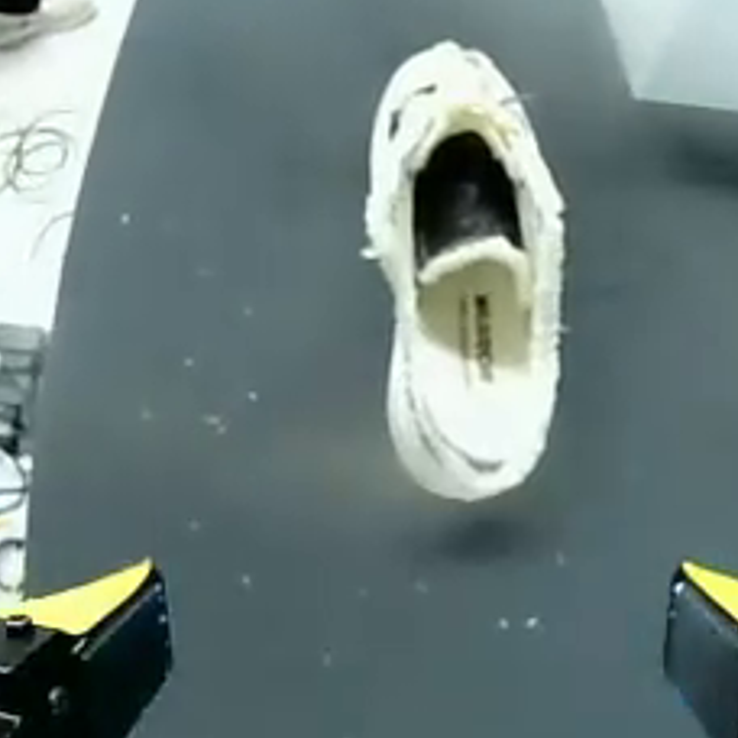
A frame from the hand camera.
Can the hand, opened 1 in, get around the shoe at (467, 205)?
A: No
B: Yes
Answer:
A
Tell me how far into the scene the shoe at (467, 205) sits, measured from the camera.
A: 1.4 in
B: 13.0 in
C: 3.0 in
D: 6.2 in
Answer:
B
